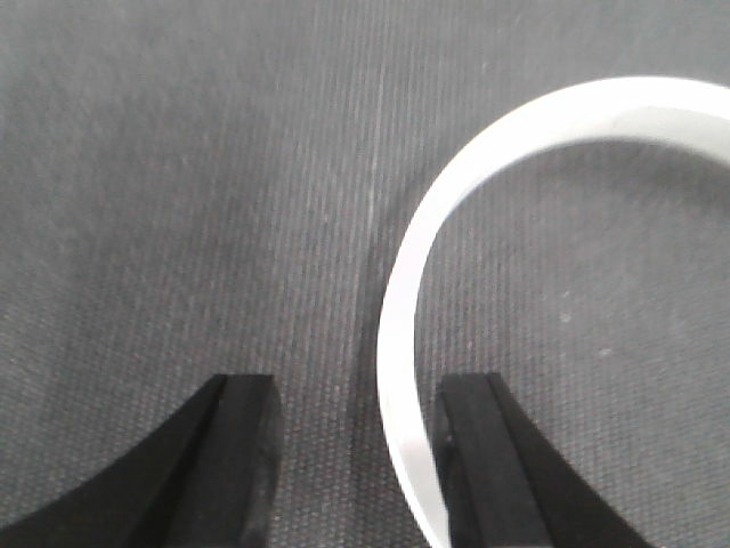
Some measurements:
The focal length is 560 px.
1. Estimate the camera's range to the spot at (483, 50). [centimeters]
20.3 centimeters
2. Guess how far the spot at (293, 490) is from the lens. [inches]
6.1 inches
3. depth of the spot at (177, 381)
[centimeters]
16.2 centimeters
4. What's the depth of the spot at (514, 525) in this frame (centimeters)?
6.8 centimeters
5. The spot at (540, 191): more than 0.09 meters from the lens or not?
yep
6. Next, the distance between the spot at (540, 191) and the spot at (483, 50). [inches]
2.2 inches
